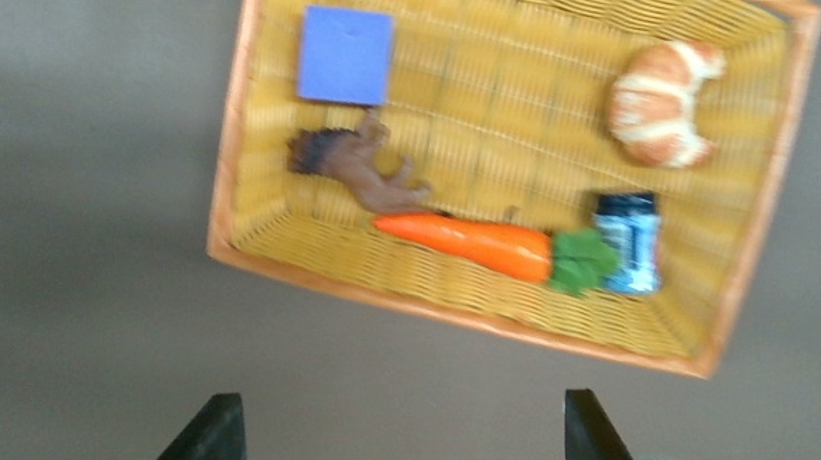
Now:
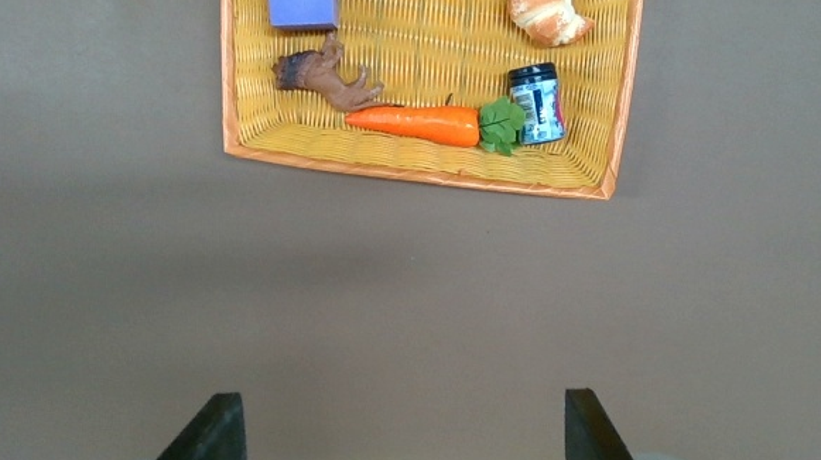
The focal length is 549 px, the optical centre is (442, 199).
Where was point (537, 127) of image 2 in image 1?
[627, 273]
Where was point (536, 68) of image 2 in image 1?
[635, 197]
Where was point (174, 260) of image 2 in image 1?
[117, 374]
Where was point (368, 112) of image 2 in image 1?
[405, 218]
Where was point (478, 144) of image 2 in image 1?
[545, 281]
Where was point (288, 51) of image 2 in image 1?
[314, 124]
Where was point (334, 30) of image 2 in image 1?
[377, 107]
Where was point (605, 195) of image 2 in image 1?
[705, 374]
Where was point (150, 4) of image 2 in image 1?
[138, 37]
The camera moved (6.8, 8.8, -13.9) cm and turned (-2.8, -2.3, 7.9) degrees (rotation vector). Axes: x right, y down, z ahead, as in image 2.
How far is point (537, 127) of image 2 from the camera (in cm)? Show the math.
In image 1: (627, 273)
Lens distortion: small
Without the rotation = (627, 273) rotated by (2.8, 2.3, -7.9) degrees = (658, 219)
Disparity in x = 658 - 537 = 121 px
Pixels from centre = 658 - 442 = 216 px
Depth = (focal length · move right - pixels from centre · move ahead) / disparity = (549 · 6.8 - 216 · (-13.9)) / 121 = (3733.2 - (-3002.4)) / 121 = 6735.6 / 121 = 55.7 cm
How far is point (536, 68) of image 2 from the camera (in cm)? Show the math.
In image 1: (635, 197)
Lens distortion: small
Without the rotation = (635, 197) rotated by (2.8, 2.3, -7.9) degrees = (657, 141)
Disparity in x = 657 - 536 = 121 px
Pixels from centre = 657 - 442 = 215 px
Depth = (focal length · move right - pixels from centre · move ahead) / disparity = (549 · 6.8 - 215 · (-13.9)) / 121 = (3733.2 - (-2988.5)) / 121 = 6721.7 / 121 = 55.6 cm
